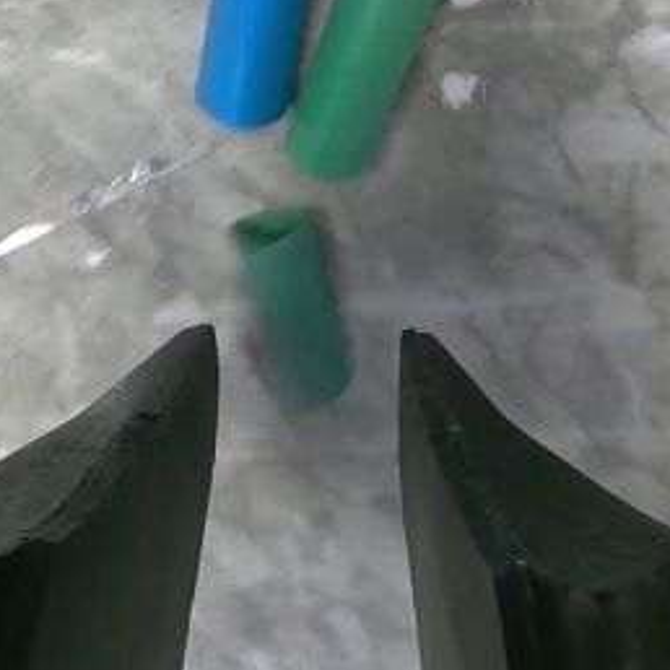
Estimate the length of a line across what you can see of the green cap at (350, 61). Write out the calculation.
Real size ≈ 1.2 cm
Opposite edges: (318, 49), (403, 81)
Size in the image = √((403 - 318)² + (81 - 49)²) = 91 px
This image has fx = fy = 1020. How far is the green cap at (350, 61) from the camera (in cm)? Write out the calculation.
Depth = focal length · real size / size in the image = 1020 · 1.2 / 91 = 13.5 cm
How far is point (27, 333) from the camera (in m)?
0.165
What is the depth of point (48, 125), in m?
0.148
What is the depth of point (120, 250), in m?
0.157
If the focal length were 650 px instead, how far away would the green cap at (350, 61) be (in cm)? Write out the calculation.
Depth = focal length · real size / size in the image = 650 · 1.2 / 91 = 8.6 cm
